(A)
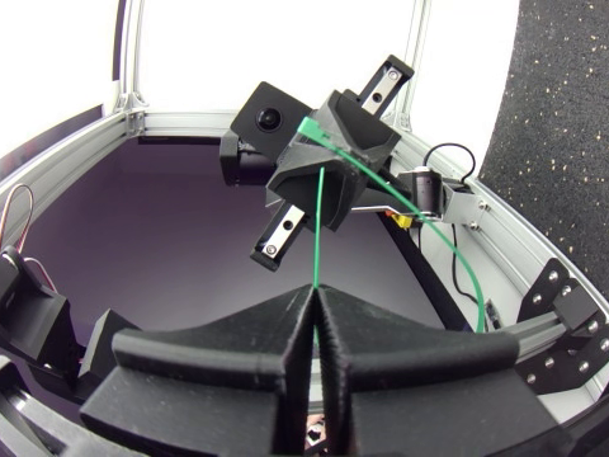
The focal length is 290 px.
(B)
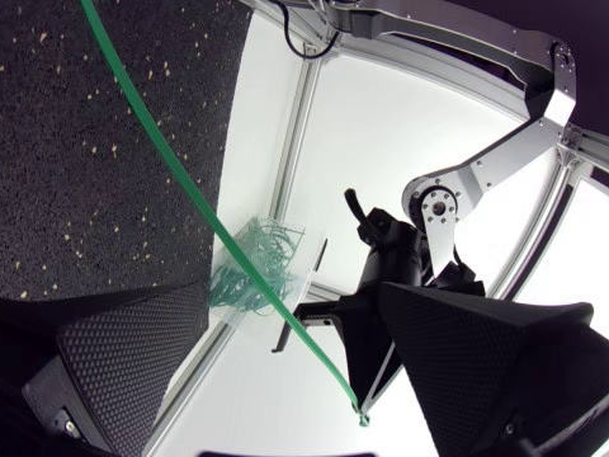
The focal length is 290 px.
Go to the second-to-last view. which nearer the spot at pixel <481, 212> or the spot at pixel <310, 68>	the spot at pixel <481, 212>
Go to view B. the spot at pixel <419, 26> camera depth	238 millimetres
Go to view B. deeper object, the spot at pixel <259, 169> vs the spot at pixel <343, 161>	the spot at pixel <343, 161>
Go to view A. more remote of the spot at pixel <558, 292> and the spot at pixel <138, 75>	the spot at pixel <138, 75>
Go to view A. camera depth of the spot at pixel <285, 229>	187 millimetres
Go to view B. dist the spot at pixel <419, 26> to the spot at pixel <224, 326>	733 millimetres
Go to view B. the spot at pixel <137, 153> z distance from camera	219 millimetres
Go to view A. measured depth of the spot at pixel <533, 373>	254 millimetres
